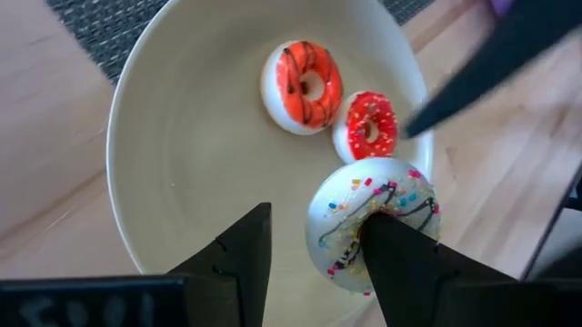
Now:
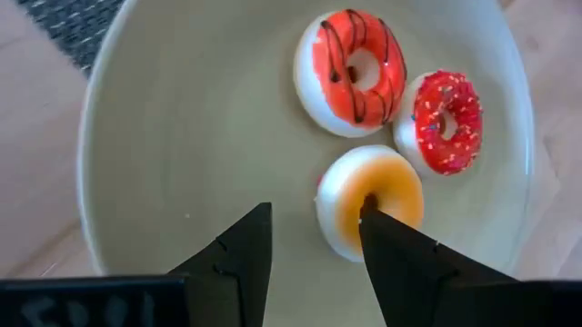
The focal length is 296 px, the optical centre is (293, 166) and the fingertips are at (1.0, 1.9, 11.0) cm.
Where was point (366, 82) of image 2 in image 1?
[313, 94]
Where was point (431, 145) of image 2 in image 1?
[358, 145]
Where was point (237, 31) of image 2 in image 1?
[221, 50]
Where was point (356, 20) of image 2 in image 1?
[309, 50]
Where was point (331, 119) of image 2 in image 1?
[287, 121]
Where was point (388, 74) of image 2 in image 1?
[329, 91]
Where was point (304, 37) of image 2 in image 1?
[270, 59]
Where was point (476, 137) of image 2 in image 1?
[391, 142]
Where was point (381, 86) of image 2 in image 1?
[324, 99]
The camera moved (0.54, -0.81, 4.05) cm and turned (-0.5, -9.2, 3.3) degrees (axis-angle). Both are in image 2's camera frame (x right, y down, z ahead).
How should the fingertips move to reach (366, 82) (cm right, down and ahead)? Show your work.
Match in image 1: (313, 94)
Lens distortion: small
With the camera's turn undone = (313, 94) rotated by (0.5, 9.2, -3.3) degrees = (357, 87)
Parallax in x = 357 - 366 = -9 px, too small to triangulate
Estimated depth ≈ 12.2 cm
Right of the camera = (x - centre x) × depth / focal length = (366 - 293) × 12.2 / 296 = 3.0 cm
Down from the camera = (y - centre y) × depth / focal length = (82 - 166) × 12.2 / 296 = -3.5 cm
From the fingertips = (right, down, depth) - fingertips = (3.0, -3.5, 12.2) - (1.0, 1.9, 11.0) = (2.0, -5.4, 1.2) cm
Would the fingertips close on that exact spot? no
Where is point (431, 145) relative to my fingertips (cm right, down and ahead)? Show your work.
Match in image 1: (358, 145)
Lens distortion: small
With the camera's turn undone = (358, 145) rotated by (0.5, 9.2, -3.3) degrees = (409, 136)
Parallax in x = 409 - 431 = -22 px
Pixels from centre = 409 - 293 = 116 px
Depth = (focal length × move right - pixels from centre × move ahead) / parallax = (296 × 0.54 - 116 × 4.05) / (-22) = (159.84 - 469.8) / (-22) = -309.96 / (-22) = 14.1 cm
Right of the camera = (x - centre x) × depth / focal length = (431 - 293) × 14.1 / 296 = 6.6 cm
Down from the camera = (y - centre y) × depth / focal length = (145 - 166) × 14.1 / 296 = -1.0 cm
From the fingertips = (right, down, depth) - fingertips = (6.6, -1.0, 14.1) - (1.0, 1.9, 11.0) = (5.6, -2.9, 3.1) cm
Would the fingertips close on that exact spot? no
